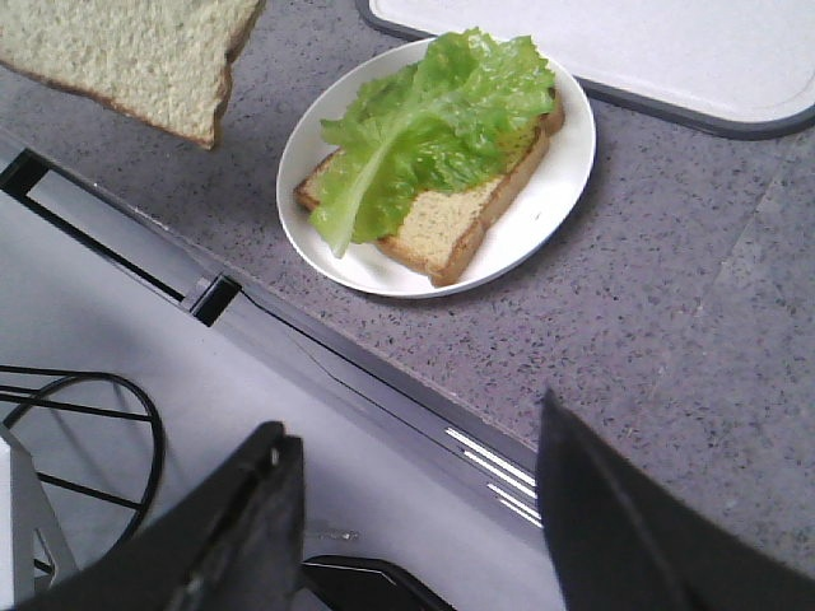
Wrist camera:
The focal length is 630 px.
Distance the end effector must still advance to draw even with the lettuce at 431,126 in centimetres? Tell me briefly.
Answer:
Close to 24.5 cm.
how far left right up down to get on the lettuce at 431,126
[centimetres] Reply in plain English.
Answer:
1.0 cm to the right and 3.6 cm up, then it's aligned.
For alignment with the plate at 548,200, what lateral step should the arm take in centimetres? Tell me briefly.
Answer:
From here, 7.3 cm to the right.
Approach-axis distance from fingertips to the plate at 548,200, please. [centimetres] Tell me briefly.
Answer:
Roughly 23.4 cm.
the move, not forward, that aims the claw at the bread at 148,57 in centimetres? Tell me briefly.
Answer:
It needs 11.5 cm to the left and 6.9 cm up.
